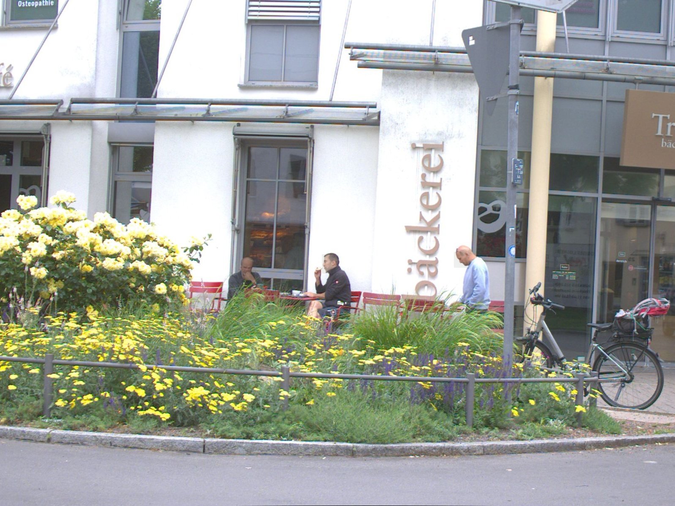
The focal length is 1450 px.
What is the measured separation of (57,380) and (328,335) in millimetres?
3275

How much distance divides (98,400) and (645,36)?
1191cm

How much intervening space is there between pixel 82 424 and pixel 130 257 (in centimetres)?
365

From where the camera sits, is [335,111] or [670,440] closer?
[670,440]

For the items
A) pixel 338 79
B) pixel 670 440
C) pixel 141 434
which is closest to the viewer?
pixel 141 434

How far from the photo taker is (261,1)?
1988 centimetres

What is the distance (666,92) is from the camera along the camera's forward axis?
62.0 ft

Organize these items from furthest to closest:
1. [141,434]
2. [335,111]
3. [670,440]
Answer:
[335,111] > [670,440] > [141,434]

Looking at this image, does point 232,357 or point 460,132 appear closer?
point 232,357

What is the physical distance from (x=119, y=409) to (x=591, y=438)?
11.8 feet

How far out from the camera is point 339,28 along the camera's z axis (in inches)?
766

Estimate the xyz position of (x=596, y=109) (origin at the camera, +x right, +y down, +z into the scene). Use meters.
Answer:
(3.50, -1.93, 19.46)

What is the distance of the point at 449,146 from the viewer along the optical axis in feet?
62.1

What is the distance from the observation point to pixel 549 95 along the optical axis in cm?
1917

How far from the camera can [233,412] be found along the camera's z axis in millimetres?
9927

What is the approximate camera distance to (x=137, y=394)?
33.1 feet

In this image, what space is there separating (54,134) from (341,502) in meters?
14.0

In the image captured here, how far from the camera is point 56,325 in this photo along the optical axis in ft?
38.5

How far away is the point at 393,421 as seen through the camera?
9934 mm

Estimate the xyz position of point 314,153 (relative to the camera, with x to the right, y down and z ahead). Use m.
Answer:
(-0.36, -1.55, 22.63)

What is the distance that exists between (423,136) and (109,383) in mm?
9549

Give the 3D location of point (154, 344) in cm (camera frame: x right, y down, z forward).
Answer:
(-135, 67, 1070)

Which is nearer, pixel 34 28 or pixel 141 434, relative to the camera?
pixel 141 434
